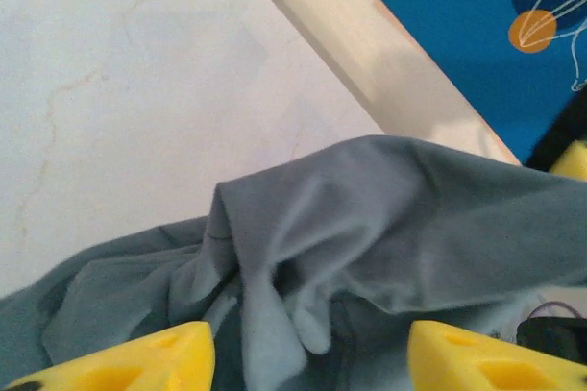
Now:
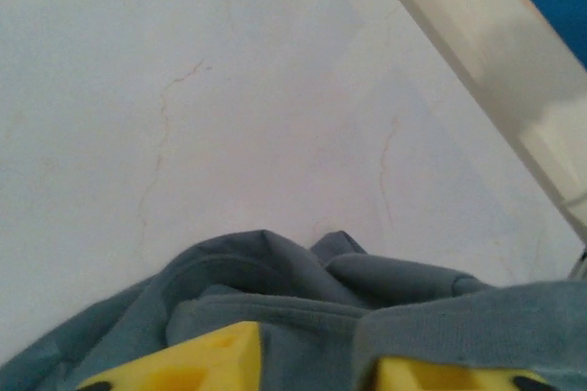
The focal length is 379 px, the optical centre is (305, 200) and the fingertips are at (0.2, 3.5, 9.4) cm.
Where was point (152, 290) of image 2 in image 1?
[27, 297]
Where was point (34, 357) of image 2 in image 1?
out of view
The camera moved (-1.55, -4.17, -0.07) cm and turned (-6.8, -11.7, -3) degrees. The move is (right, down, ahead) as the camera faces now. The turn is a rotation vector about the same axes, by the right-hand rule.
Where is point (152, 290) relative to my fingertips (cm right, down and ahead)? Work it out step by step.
Same point in image 1: (27, 297)
Lens distortion: small
Corrected for the turn = (27, 297) rotated by (6.8, 11.7, 3) degrees = (133, 231)
Disparity in y = 231 - 290 = -59 px
Pixels from centre = 231 - 200 = 31 px
Depth = (focal length * move down - pixels from centre * move ahead) / disparity = (379 * (-4.17) - 31 * (-0.07)) / (-59) = (-1580.43 - (-2.17)) / (-59) = -1578.26 / (-59) = 26.8 cm
Right of the camera = (x - centre x) * depth / focal length = (152 - 305) * 26.8 / 379 = -10.8 cm
Down from the camera = (y - centre y) * depth / focal length = (290 - 200) * 26.8 / 379 = 6.4 cm
From the fingertips = (right, down, depth) - fingertips = (-10.8, 6.4, 26.8) - (0.2, 3.5, 9.4) = (-11.0, 2.9, 17.4) cm
Between the fingers? no
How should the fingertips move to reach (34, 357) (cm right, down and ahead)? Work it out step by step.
Same point in image 1: out of view, so can't triangulate
Depth by eye ≈ 23.9 cm
Right of the camera ≈ -17.3 cm
Down from the camera ≈ 10.1 cm
From the fingertips = (right, down, depth) - fingertips = (-17.3, 10.1, 23.9) - (0.2, 3.5, 9.4) = (-17.5, 6.6, 14.5) cm
Between the fingers? no
